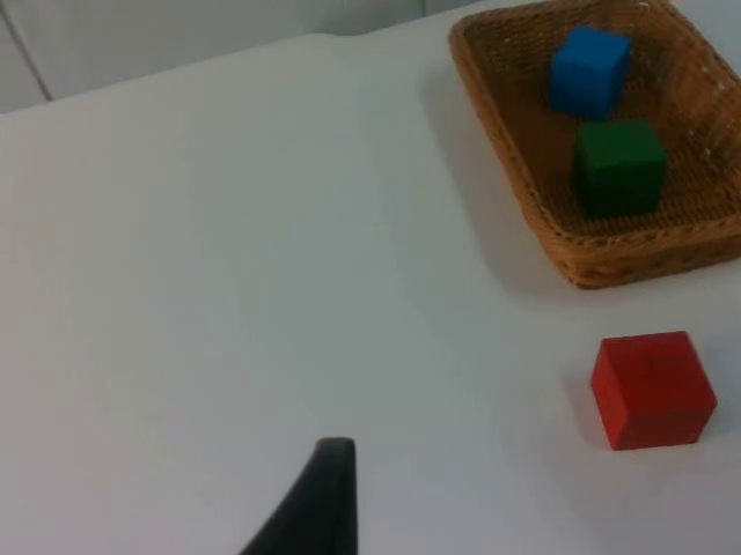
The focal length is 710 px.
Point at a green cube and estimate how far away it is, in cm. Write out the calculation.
Position in the image: (618, 174)
Edge pixels: (619, 121), (619, 215)
Apparent size = 215 - 121 = 94 px
Physical size ~ 6.7 cm
Depth = focal length * physical size / apparent size = 710 * 6.7 / 94 = 50.6 cm
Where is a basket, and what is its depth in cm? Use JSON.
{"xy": [680, 86], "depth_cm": 58.2}
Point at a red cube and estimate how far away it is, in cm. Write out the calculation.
Position in the image: (652, 390)
Edge pixels: (595, 396), (710, 385)
Apparent size = sqrt((710 - 595)**2 + (396 - 385)**2) = 116 px
Physical size ~ 6.5 cm
Depth = focal length * physical size / apparent size = 710 * 6.5 / 116 = 39.8 cm
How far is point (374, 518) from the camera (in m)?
0.405
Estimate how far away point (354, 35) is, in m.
0.761
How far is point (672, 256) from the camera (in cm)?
47.2
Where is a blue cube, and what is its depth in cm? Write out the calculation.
Position in the image: (591, 64)
Edge pixels: (577, 114), (598, 30)
Apparent size = sqrt((598 - 577)**2 + (114 - 30)**2) = 87 px
Physical size ~ 6.9 cm
Depth = focal length * physical size / apparent size = 710 * 6.9 / 87 = 56.3 cm
